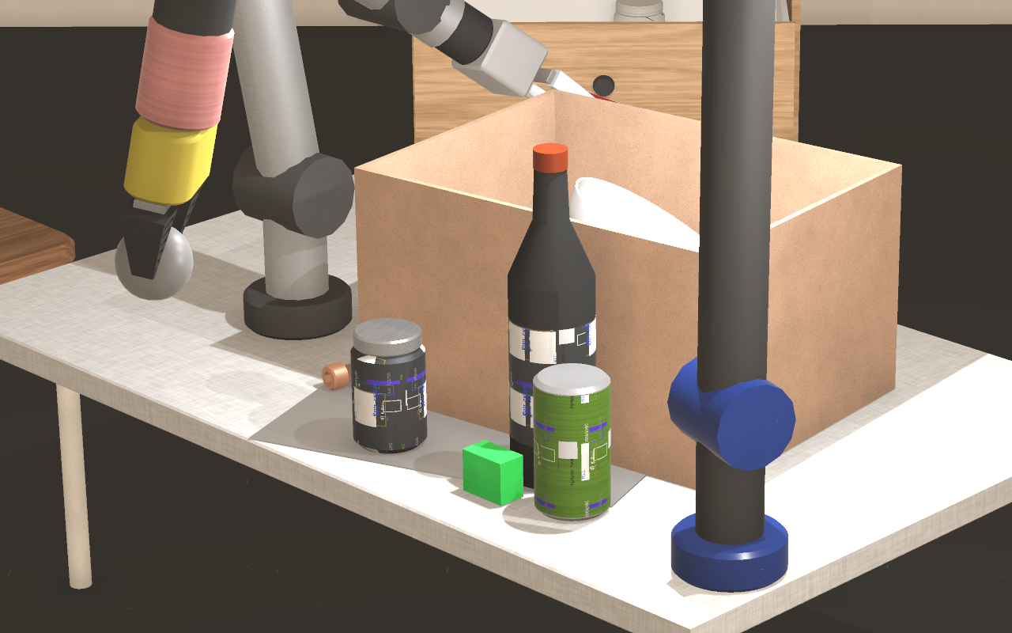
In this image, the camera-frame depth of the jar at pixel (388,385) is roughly 2.9 m.
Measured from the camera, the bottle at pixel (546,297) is 2.8 m away.
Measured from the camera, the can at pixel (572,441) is 2.8 m away.
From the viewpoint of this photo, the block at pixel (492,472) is 2.8 m away.
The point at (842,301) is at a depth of 3.0 m.
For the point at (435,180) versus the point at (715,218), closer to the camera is the point at (715,218).
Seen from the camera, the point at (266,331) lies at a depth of 3.2 m.
